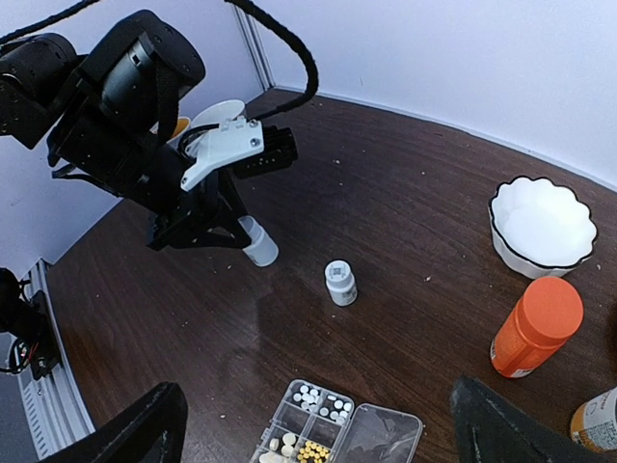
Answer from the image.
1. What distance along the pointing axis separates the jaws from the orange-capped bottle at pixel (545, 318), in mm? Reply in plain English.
82 millimeters along the approach axis.
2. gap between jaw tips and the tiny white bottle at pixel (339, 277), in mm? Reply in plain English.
227 millimeters from the fingertips.
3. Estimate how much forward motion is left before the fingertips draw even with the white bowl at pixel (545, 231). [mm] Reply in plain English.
242 millimeters in the pointing direction.
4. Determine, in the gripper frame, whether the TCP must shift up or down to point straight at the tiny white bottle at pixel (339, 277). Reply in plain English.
To aim directly at the tiny white bottle at pixel (339, 277), the end effector must shift, in its own frame, down.
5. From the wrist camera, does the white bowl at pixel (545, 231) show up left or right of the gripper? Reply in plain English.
Should be right.
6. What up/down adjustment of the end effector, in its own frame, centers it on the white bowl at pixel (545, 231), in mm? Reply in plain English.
The up/down offset of the white bowl at pixel (545, 231) from the tool axis, in the end effector's frame, is 49 millimeters down.
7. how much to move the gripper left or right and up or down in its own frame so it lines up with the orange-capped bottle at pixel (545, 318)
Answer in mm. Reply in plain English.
Shift 161 millimeters to the right and 45 millimeters down.
